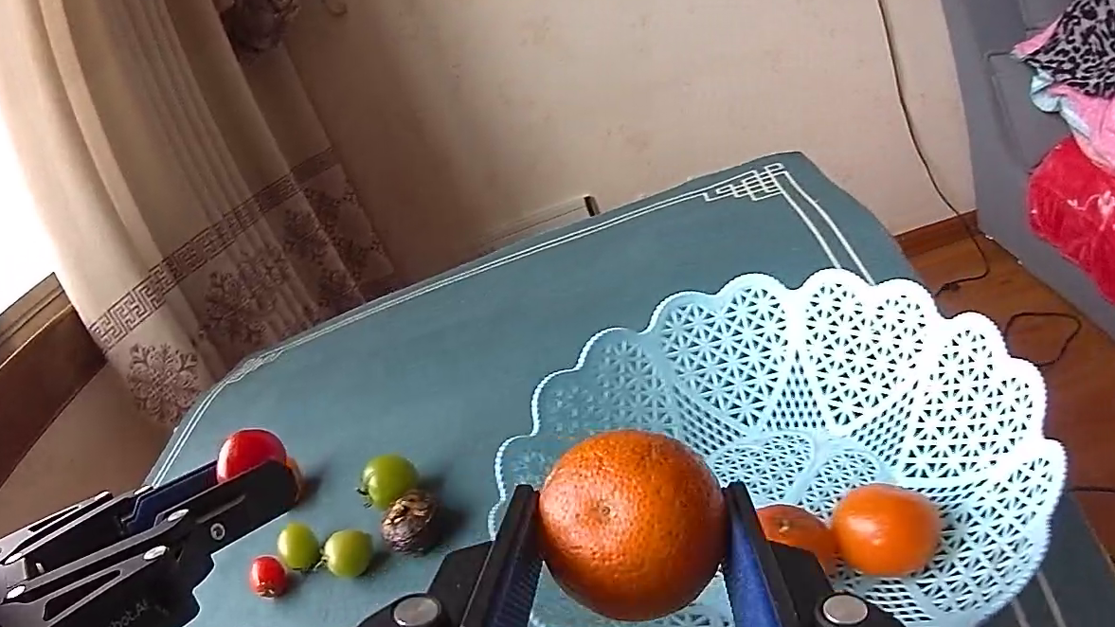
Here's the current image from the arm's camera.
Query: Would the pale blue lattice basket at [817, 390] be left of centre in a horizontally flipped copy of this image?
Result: Yes
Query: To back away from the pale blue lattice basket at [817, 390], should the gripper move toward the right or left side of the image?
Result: Left
